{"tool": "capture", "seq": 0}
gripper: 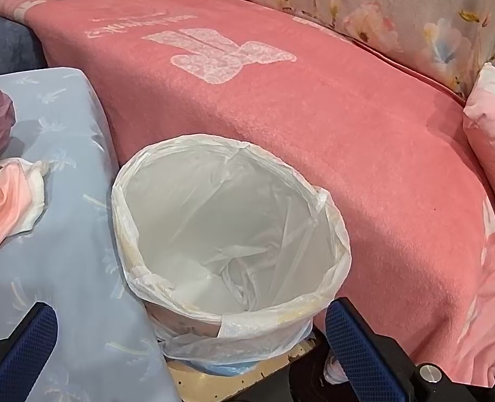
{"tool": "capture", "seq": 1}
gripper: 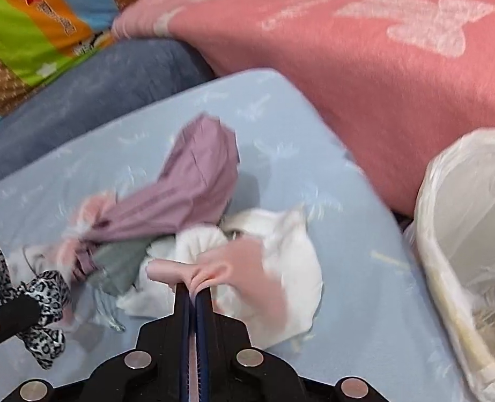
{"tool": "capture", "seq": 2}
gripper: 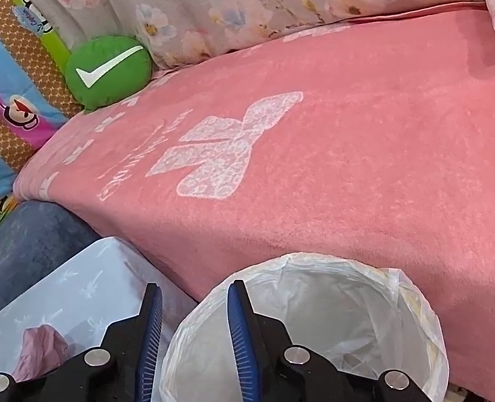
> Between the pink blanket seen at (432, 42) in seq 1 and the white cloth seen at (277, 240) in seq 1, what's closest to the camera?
Going with the white cloth.
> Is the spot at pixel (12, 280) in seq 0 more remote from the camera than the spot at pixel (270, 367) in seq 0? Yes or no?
no
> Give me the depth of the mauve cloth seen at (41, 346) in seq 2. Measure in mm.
Its depth is about 290 mm.
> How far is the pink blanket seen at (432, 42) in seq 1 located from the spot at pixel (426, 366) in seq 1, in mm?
They're about 349 mm apart.
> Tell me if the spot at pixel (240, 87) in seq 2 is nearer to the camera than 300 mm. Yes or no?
no
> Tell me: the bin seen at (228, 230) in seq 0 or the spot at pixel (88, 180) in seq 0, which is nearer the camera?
That's the spot at pixel (88, 180) in seq 0.
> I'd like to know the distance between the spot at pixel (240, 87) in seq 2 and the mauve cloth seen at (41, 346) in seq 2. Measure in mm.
roughly 613 mm
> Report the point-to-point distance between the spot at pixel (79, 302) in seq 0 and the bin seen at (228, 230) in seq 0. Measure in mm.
Close to 284 mm.
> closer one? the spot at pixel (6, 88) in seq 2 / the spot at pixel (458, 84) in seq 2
The spot at pixel (458, 84) in seq 2 is nearer the lens.
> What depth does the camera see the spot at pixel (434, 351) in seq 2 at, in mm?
Estimated at 207 mm.
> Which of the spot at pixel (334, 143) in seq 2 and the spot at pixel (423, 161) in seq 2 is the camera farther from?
The spot at pixel (334, 143) in seq 2 is the more distant one.
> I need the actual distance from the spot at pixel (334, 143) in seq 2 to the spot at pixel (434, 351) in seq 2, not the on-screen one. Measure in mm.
284 mm or so.
